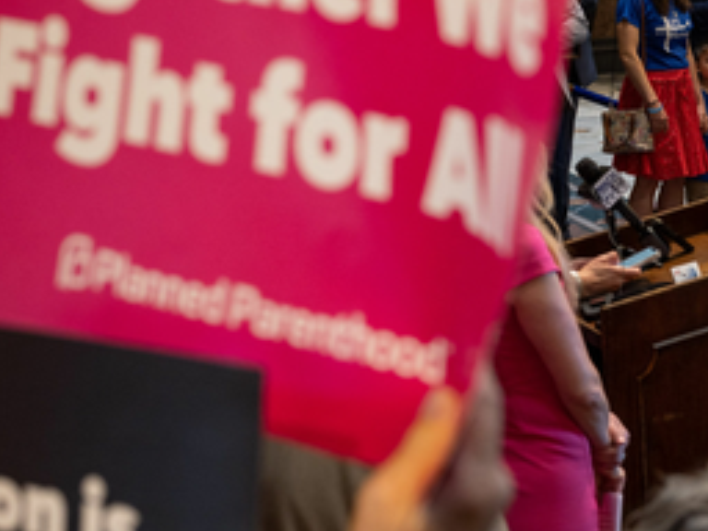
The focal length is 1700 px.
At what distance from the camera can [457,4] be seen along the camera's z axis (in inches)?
46.2

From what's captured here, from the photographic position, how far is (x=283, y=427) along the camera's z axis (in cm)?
124

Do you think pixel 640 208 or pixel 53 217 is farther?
pixel 640 208

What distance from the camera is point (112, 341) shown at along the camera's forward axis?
1.25 metres

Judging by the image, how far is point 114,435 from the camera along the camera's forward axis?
120 cm

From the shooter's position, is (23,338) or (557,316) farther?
(557,316)

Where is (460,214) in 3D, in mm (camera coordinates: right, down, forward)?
(73, -35, 1173)

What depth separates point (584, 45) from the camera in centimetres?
849

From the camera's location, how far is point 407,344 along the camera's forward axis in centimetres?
120

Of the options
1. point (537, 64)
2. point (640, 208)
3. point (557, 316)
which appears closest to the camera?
point (537, 64)

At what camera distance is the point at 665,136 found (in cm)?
771

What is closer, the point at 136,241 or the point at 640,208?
the point at 136,241

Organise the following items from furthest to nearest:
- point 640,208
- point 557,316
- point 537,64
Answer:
point 640,208 → point 557,316 → point 537,64

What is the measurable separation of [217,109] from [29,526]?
0.33 metres

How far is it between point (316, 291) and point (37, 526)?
10.4 inches

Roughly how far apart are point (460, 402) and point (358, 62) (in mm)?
252

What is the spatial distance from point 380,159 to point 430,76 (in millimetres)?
68

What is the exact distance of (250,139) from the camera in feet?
4.11

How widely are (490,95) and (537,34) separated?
0.05 meters

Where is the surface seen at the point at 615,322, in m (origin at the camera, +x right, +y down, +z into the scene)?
(0.56, 0.12, 3.64)

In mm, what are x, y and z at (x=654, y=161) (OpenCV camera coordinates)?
(1372, -475, 7792)

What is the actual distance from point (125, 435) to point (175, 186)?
20 centimetres

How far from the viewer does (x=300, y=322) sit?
1235 mm
